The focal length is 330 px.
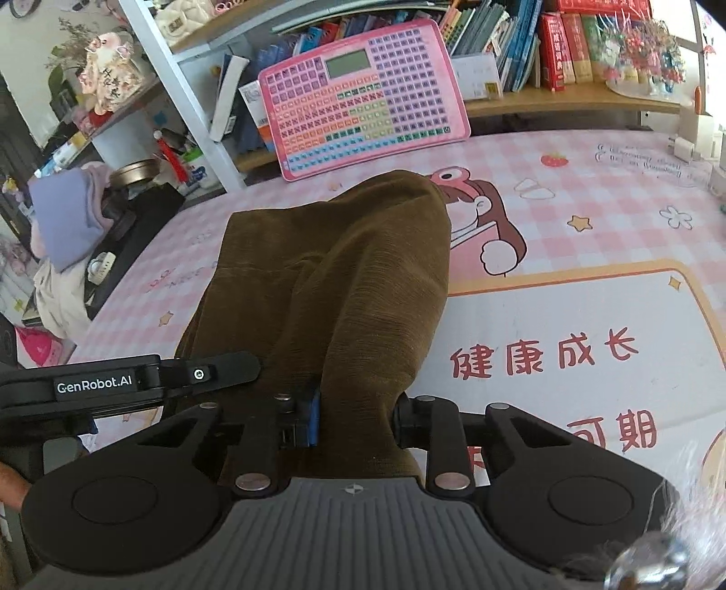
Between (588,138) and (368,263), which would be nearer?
(368,263)

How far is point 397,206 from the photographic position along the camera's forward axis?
0.179 metres

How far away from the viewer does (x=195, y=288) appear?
41.2 cm

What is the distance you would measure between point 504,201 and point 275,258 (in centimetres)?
25.7

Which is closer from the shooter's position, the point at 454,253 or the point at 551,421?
the point at 551,421

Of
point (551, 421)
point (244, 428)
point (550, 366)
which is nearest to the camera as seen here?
point (244, 428)

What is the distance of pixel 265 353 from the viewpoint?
14.6 cm

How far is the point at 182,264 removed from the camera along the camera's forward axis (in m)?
0.479

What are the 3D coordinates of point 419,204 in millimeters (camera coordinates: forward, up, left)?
(176, 53, -37)

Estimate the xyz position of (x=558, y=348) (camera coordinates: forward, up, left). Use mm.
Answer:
(194, -31, -138)

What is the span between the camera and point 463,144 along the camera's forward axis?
0.435 meters

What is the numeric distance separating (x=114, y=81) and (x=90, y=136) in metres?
0.289

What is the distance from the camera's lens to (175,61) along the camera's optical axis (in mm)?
437

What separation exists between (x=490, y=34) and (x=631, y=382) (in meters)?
0.529

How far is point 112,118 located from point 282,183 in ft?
1.752

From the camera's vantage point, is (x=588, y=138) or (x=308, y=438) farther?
(x=588, y=138)

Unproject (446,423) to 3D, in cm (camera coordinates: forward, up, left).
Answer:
(8.0, -3.1, -2.4)

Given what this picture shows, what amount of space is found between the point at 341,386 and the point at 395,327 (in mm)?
31

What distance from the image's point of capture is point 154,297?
1.463ft

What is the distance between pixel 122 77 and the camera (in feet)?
1.469

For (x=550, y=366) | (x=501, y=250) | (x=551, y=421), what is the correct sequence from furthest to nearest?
(x=501, y=250), (x=550, y=366), (x=551, y=421)

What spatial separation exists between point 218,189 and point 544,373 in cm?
73.6

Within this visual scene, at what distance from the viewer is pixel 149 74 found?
1.533ft
